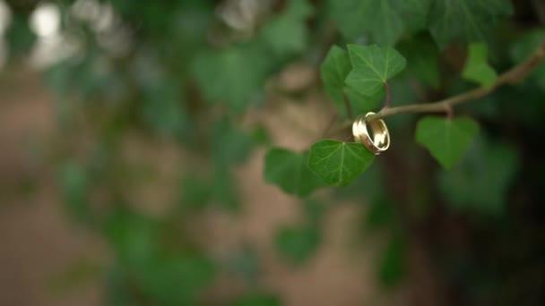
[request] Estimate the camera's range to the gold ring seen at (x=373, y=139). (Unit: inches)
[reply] Around 15.1 in.
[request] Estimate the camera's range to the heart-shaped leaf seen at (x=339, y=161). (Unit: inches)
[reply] Around 13.9 in.
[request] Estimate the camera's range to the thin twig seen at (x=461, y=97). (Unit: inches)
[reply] Around 15.5 in.
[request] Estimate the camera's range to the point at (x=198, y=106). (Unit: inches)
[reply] Around 30.3 in.
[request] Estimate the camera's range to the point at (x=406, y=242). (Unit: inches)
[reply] Around 30.1 in.
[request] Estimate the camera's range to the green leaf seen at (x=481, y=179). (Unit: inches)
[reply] Around 22.1 in.
